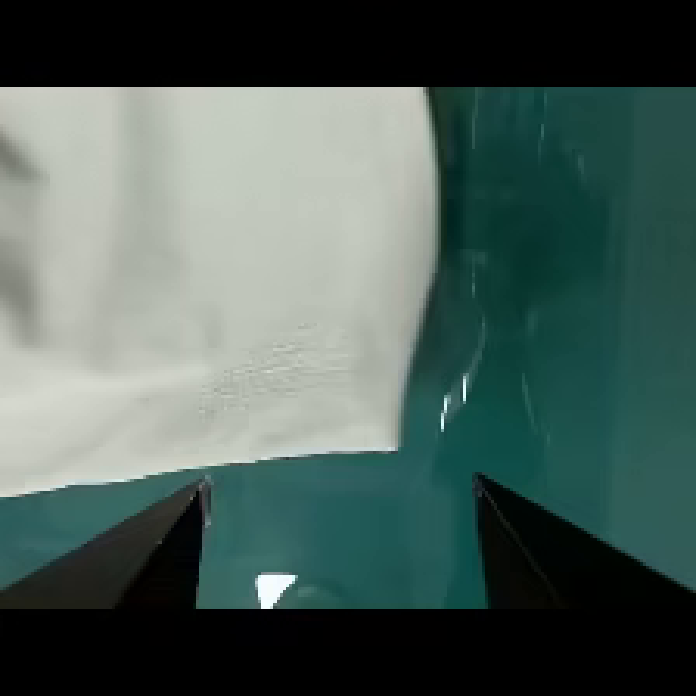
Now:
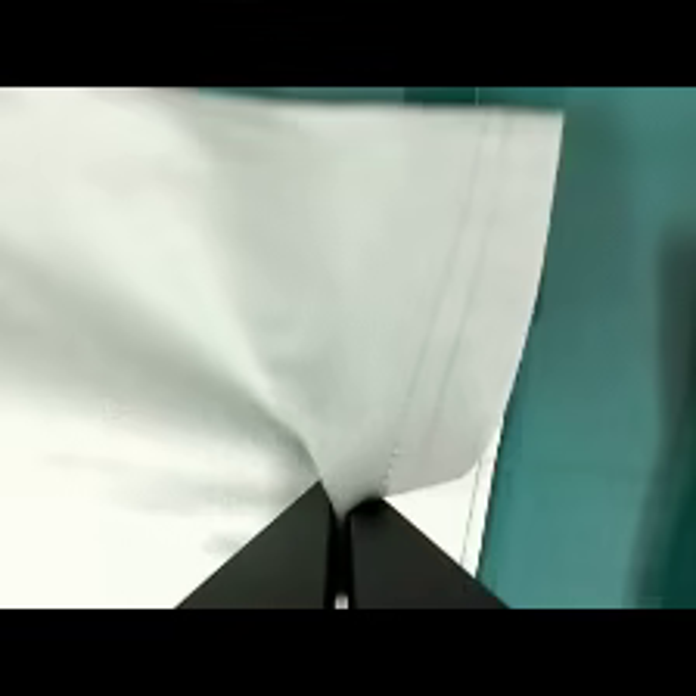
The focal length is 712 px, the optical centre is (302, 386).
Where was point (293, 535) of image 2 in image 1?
on the gripper
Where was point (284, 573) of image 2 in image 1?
on the gripper
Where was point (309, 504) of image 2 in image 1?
on the gripper
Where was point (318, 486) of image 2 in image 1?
on the gripper
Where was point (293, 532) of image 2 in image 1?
on the gripper
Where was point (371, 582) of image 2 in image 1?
on the gripper
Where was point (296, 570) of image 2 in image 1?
on the gripper
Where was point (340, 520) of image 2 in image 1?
on the gripper
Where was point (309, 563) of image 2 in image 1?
on the gripper
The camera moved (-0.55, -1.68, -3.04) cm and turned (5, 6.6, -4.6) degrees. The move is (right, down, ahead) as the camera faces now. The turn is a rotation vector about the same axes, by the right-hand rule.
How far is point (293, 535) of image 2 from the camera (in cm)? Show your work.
Match in image 1: it moves with the camera, so can't triangulate
Depth by eye ≈ 13.0 cm
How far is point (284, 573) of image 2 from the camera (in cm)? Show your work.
Match in image 1: it moves with the camera, so can't triangulate
Depth by eye ≈ 11.5 cm
